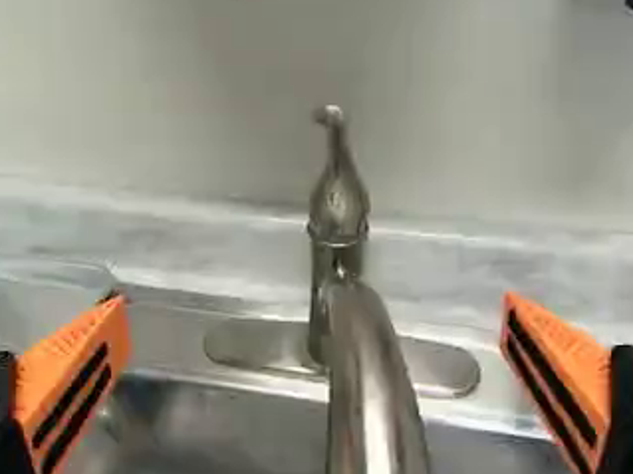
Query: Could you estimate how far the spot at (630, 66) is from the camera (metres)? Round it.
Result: 0.35 m
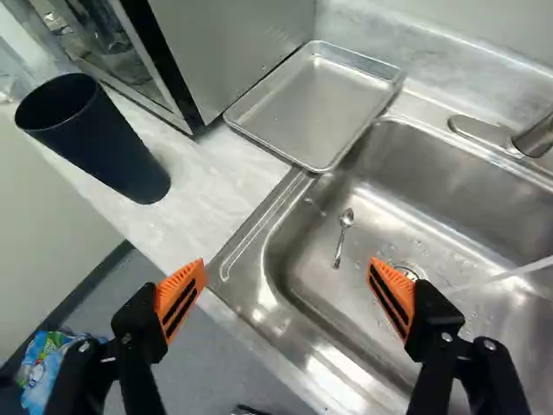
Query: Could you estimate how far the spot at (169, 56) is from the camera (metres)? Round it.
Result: 0.26 m
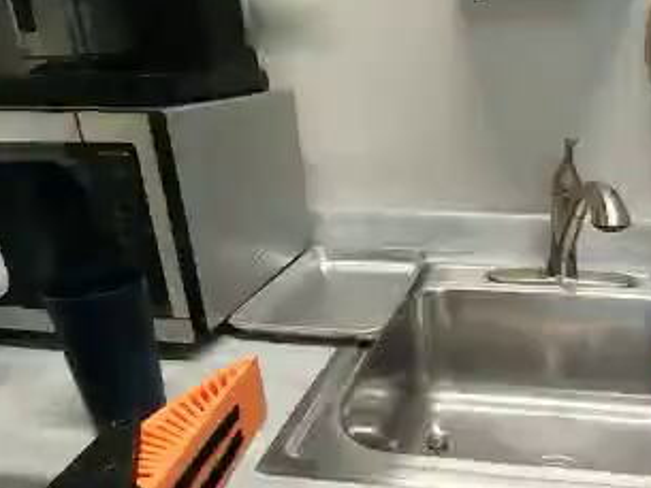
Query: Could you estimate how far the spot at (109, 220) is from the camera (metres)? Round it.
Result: 0.67 m
